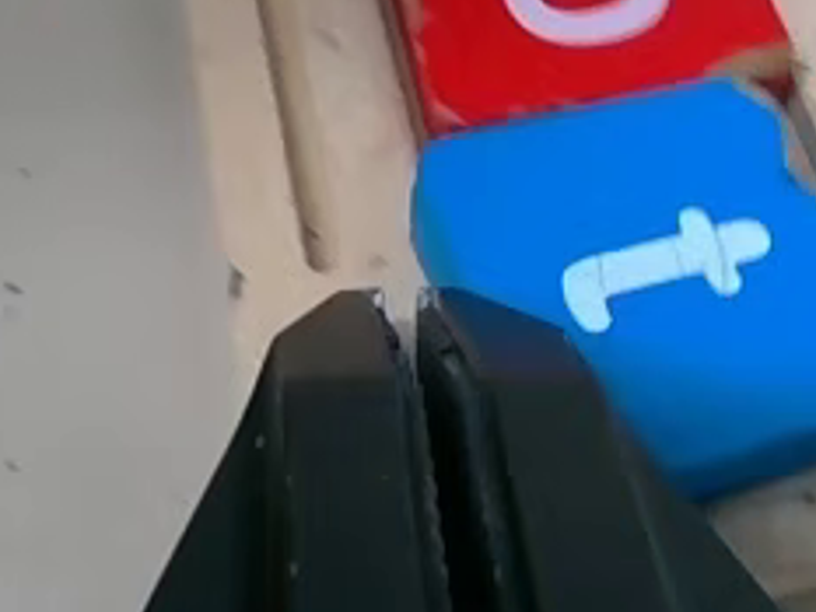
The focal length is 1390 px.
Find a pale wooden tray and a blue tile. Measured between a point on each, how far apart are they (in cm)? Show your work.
Pale wooden tray: pixel (309, 145), depth ≈ 12.3 cm
Blue tile: pixel (653, 229), depth ≈ 10.4 cm
Difference in the image plane ≈ 2.6 cm
Depth difference = 12.3 - 10.4 = 1.9 cm
Distance = √(difference in the image plane² + depth difference²) = √(2.6² + 1.9²) = 3.2 cm
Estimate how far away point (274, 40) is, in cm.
12.9
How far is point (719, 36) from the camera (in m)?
0.115
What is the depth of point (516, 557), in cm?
6.8
